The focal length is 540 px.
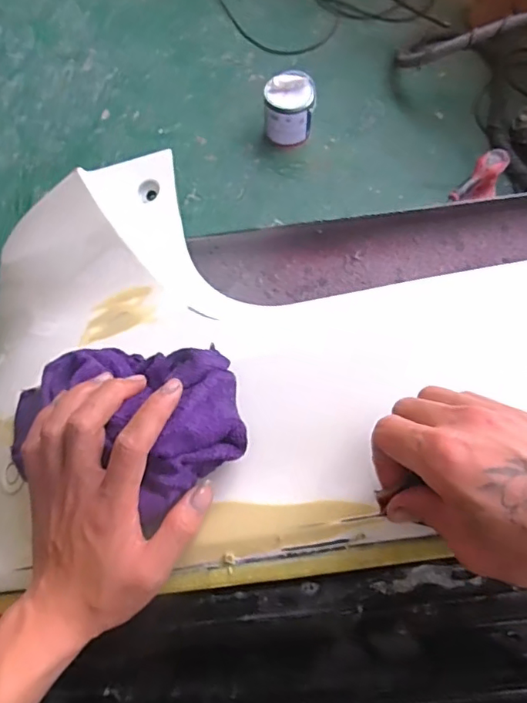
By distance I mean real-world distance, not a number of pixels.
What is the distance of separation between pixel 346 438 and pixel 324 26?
6.951 ft

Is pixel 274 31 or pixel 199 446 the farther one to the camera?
pixel 274 31

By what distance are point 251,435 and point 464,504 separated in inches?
6.28

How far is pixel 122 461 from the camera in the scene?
1.034 ft

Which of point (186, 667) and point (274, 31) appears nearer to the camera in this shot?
point (186, 667)

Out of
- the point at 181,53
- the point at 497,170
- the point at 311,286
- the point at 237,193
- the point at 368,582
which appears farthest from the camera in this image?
the point at 181,53

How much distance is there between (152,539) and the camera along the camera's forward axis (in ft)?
1.094

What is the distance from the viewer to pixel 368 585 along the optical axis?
0.320 meters

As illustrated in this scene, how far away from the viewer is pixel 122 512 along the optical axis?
32.2 cm

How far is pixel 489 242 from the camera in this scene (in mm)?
622

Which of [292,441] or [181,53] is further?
[181,53]

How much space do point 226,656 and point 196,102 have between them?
1.884 m

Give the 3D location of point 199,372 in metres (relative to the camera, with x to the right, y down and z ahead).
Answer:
(-0.043, 0.014, 0.358)

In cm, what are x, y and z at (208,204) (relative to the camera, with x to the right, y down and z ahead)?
(-16.9, -45.1, 165.8)

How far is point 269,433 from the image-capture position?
376 millimetres

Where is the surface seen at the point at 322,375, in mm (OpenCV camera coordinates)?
(44, 18, 402)

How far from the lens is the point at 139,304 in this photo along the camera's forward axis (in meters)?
0.498

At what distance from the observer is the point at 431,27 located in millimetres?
1987

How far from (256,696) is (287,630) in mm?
41

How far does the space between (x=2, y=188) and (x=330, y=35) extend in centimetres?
131.1

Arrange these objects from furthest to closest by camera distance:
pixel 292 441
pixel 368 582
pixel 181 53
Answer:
pixel 181 53
pixel 292 441
pixel 368 582

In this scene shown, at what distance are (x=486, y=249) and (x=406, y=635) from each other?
1.491 ft

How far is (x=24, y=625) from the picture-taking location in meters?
0.318
